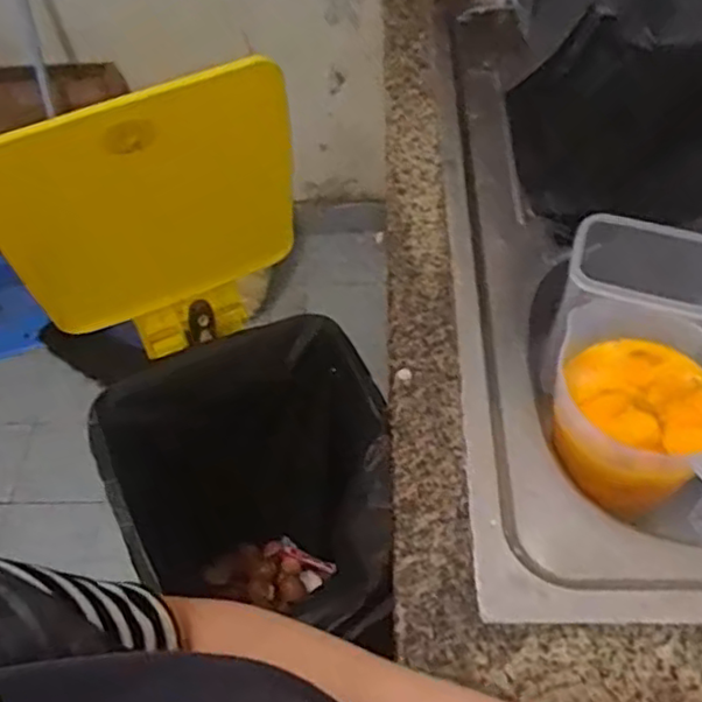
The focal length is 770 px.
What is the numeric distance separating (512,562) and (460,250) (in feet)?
1.116

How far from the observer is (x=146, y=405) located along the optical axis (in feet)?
3.140

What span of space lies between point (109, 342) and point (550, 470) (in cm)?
125.7

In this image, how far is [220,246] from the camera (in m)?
0.900

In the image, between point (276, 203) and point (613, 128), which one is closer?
point (613, 128)

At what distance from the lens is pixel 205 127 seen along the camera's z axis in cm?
71.5

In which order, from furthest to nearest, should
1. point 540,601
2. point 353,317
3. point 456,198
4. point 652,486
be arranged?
point 353,317 → point 456,198 → point 652,486 → point 540,601

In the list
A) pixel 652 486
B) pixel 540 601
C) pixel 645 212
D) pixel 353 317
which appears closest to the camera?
pixel 540 601

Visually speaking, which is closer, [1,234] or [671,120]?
[671,120]

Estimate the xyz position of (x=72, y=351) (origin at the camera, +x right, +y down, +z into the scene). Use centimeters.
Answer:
(-64.2, 0.1, 176.0)

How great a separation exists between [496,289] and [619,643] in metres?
0.361

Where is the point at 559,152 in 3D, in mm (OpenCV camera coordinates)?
(196, -187, 731)

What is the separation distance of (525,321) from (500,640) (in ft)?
1.093

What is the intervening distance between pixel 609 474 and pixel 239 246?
49.3 centimetres

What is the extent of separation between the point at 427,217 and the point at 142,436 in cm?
46.3

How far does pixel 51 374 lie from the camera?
5.747ft

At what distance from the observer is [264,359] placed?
983mm

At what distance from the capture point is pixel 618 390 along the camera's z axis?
69.0 cm

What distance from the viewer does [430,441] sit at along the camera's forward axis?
0.661 m

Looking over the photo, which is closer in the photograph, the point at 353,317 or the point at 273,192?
the point at 273,192

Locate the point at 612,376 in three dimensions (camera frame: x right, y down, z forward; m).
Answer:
(0.237, 0.023, 0.699)

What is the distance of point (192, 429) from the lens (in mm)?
1021

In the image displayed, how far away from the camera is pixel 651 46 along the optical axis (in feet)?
2.043
